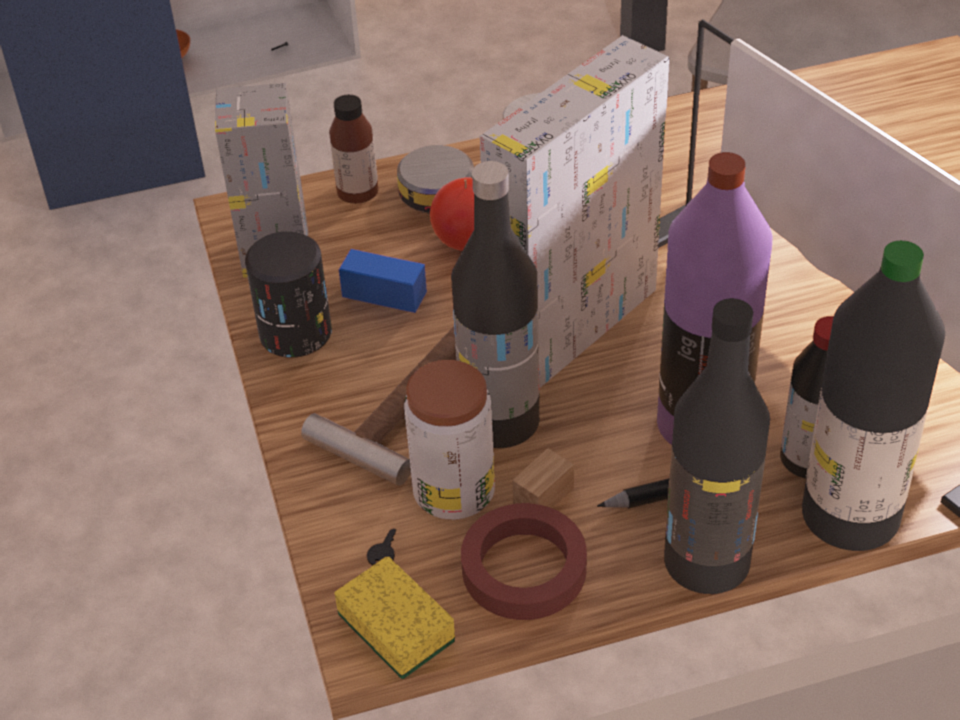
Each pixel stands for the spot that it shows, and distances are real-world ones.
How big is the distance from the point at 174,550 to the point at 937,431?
4.849 ft

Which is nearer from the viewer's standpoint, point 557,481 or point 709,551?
point 709,551

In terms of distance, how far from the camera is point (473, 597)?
138.2 centimetres

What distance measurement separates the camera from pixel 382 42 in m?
3.626

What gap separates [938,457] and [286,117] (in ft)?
2.295

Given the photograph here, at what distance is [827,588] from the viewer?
2519mm

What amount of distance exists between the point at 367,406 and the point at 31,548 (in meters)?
1.283

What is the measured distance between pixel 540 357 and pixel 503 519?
188mm

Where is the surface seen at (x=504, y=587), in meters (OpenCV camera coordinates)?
(0.021, 0.194, 1.362)

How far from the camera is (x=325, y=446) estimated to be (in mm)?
1496

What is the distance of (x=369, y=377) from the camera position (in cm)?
157.7

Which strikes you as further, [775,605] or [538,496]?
[775,605]

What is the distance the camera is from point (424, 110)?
3.440m

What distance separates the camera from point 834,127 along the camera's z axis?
1441 mm

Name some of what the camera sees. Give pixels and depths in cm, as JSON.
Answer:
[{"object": "key", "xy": [382, 549], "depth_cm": 142.2}, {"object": "box", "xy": [259, 163], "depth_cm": 158.2}]

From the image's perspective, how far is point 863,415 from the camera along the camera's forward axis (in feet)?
4.220

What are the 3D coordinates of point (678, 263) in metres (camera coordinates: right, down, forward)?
(0.167, -0.081, 1.345)
